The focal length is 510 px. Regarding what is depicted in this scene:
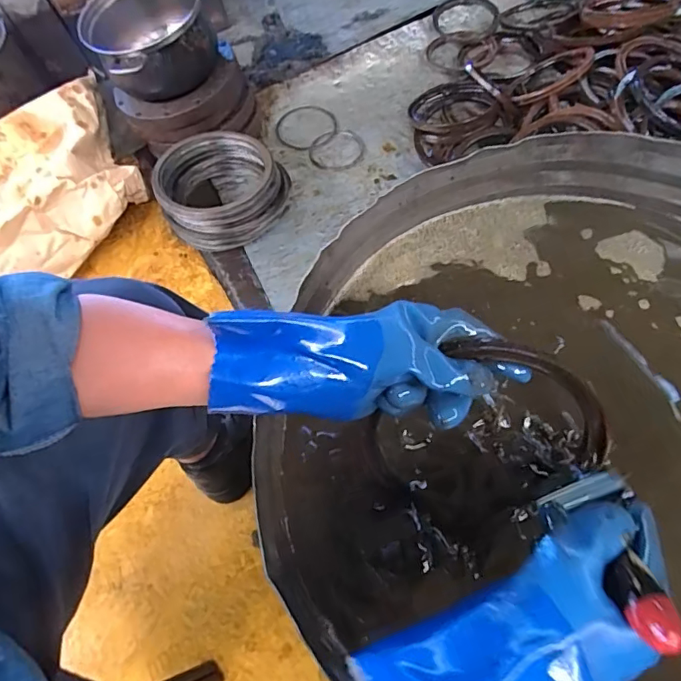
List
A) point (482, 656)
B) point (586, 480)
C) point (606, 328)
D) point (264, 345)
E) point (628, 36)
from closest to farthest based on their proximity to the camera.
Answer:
point (482, 656), point (264, 345), point (586, 480), point (606, 328), point (628, 36)

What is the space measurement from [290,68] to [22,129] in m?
0.540

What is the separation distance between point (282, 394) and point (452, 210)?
335 millimetres

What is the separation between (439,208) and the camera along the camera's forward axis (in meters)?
0.564

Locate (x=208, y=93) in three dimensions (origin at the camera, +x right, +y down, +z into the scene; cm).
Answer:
(-23.5, -44.1, 90.6)

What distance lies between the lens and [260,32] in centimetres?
121.2

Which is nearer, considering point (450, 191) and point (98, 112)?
point (450, 191)

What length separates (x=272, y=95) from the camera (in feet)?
3.589

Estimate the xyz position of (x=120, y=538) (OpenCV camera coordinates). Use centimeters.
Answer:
(-32.5, 29.1, 77.6)

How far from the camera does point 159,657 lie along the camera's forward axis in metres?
0.695

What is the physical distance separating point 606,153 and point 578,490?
347 mm

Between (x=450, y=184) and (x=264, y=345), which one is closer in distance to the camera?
(x=264, y=345)

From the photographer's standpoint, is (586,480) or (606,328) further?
(606,328)

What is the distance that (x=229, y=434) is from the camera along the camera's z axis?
70.2 centimetres

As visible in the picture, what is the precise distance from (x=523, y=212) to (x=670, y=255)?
0.161 m

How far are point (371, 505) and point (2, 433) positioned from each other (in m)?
0.295

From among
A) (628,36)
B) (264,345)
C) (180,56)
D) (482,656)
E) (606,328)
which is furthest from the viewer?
(628,36)

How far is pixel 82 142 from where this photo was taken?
0.967 meters

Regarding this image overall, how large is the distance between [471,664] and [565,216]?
0.478 meters

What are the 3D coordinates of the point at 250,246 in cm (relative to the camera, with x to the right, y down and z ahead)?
(-16.1, -17.0, 91.6)

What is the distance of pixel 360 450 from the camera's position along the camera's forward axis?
0.485 metres

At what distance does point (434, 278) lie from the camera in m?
0.553

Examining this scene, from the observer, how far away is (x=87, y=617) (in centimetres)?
73.0
